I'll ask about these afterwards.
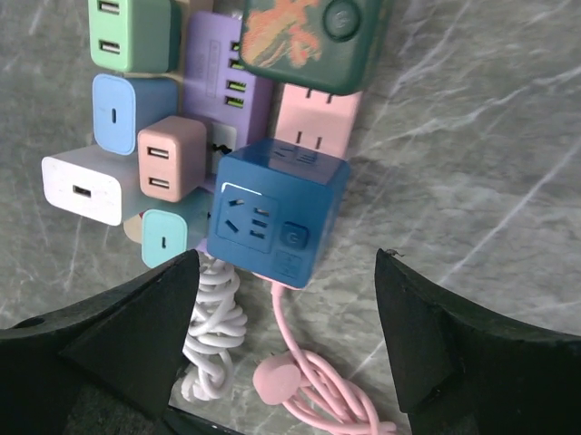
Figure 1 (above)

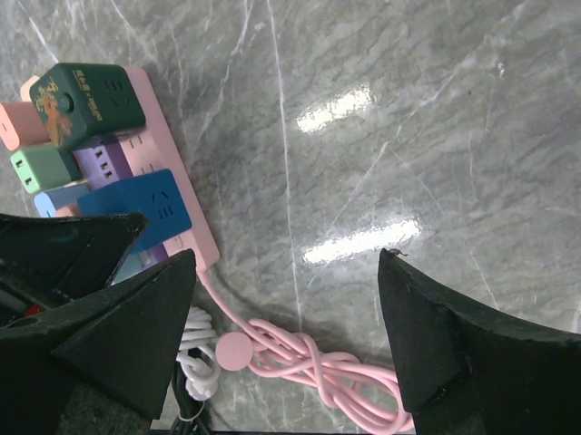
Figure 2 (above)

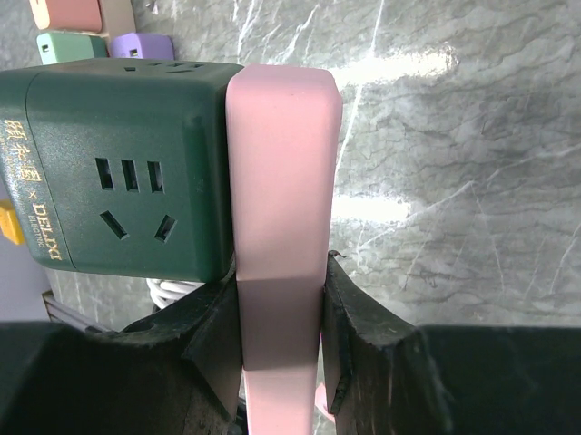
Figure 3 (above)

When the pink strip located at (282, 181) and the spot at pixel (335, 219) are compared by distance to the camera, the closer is the pink strip located at (282, 181).
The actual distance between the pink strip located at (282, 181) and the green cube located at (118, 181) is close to 4 cm.
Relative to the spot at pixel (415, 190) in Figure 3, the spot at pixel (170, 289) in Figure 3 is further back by 12 cm.
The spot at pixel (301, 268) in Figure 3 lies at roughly 10 cm from the camera.
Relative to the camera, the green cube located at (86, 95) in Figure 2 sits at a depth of 27 cm.
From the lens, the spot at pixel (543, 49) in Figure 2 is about 21 cm away.
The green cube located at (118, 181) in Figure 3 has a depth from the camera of 9 cm.
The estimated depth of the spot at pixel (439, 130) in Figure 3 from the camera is 21 cm.
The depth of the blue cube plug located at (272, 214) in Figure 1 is 18 cm.
